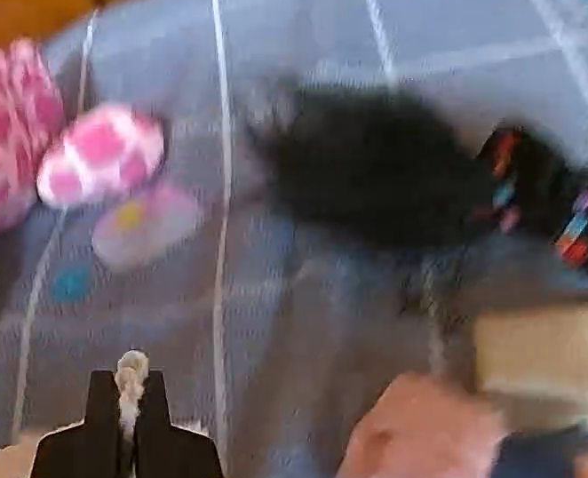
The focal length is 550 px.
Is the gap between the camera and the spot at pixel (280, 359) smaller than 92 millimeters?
Nope
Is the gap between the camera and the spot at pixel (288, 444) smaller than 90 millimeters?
Nope
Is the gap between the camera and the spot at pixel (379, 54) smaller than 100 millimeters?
Nope
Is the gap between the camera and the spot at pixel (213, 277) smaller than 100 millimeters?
Nope
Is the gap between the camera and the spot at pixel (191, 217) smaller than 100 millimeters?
Nope
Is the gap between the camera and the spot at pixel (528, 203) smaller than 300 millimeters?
Yep
